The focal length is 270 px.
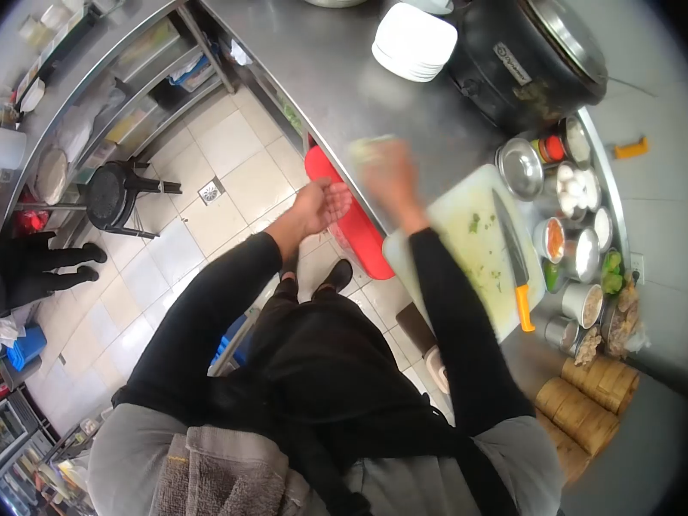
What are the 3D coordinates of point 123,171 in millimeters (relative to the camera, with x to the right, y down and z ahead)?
(-971, -391, 827)

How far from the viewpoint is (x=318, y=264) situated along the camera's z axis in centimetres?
134.9

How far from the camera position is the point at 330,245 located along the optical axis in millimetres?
1350

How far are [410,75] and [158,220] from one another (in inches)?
57.17

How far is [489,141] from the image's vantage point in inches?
22.82

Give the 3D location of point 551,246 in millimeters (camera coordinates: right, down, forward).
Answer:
(533, -32, 525)

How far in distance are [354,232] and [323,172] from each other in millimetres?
211

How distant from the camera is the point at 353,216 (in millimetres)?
758

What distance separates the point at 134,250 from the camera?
1.251 m

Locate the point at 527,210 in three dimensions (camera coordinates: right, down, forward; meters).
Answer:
(0.504, -0.131, 0.592)

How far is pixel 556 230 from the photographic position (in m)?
0.513

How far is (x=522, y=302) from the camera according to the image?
1.805 feet

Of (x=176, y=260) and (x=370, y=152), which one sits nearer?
(x=370, y=152)

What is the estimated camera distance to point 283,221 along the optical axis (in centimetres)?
42.3

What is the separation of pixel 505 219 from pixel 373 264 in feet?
1.378

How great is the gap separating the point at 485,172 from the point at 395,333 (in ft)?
3.678

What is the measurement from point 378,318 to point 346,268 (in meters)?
0.360

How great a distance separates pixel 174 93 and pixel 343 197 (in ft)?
3.943

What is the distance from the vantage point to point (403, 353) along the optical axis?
147.7 cm
